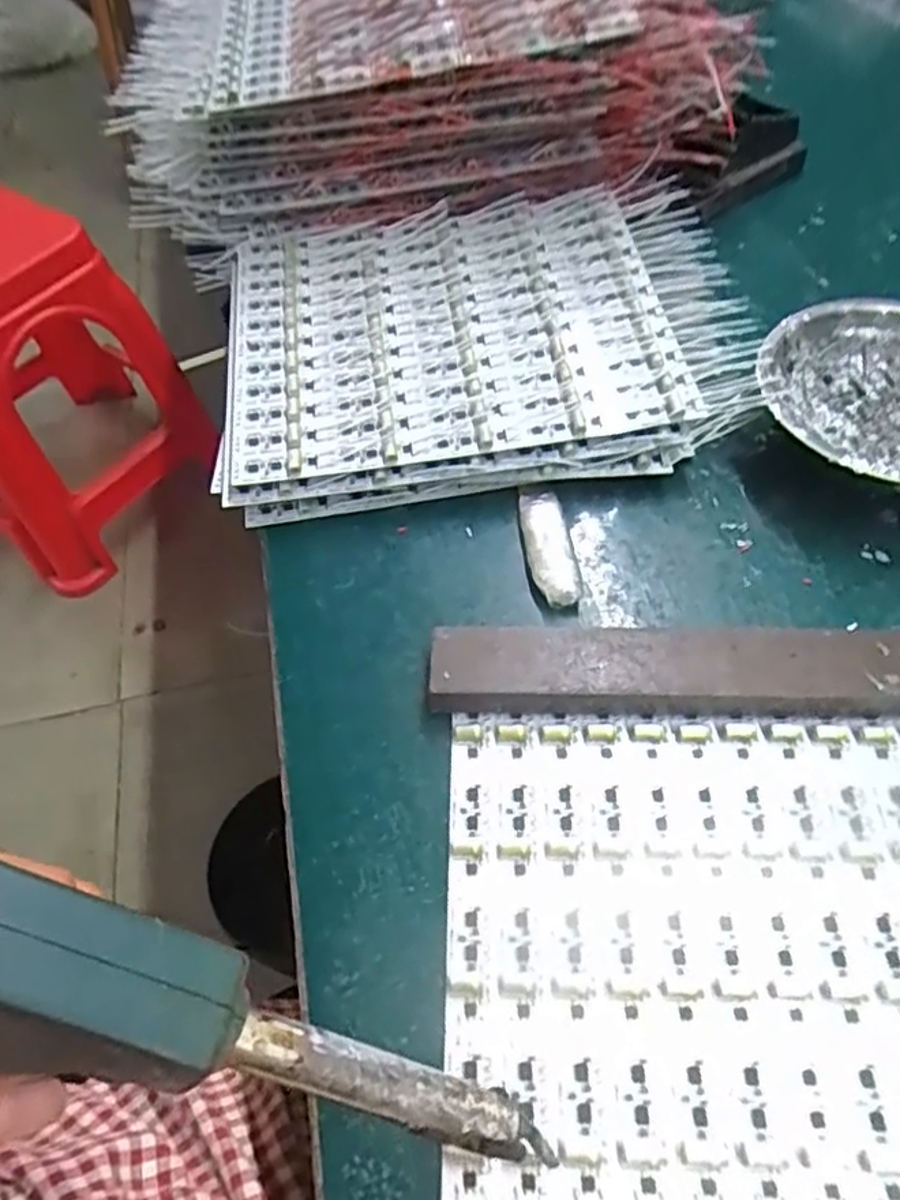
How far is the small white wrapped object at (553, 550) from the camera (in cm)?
36.3
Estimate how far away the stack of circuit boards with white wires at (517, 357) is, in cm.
43.4
